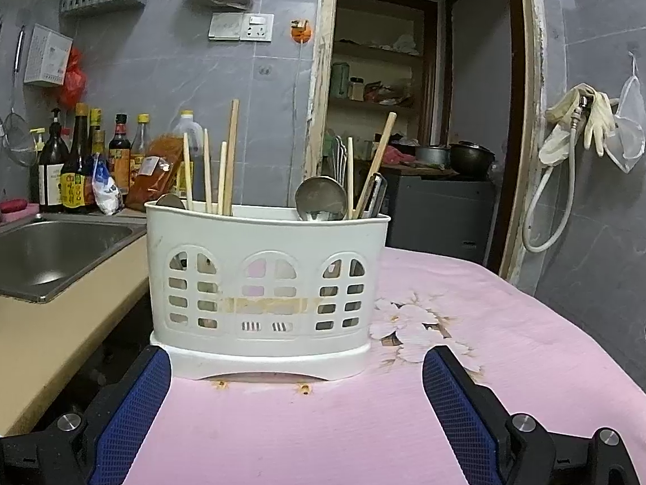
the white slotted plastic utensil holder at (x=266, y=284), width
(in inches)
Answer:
It measures about 6.7 inches.
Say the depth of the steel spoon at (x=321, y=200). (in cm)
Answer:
I'd estimate 27.7 centimetres.
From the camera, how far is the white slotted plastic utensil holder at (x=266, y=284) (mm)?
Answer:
It's roughly 231 millimetres from the lens.
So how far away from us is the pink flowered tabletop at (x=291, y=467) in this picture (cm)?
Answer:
It's 17.3 centimetres away.
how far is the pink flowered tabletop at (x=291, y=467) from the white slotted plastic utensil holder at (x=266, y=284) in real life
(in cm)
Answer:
Approximately 11.9 centimetres.
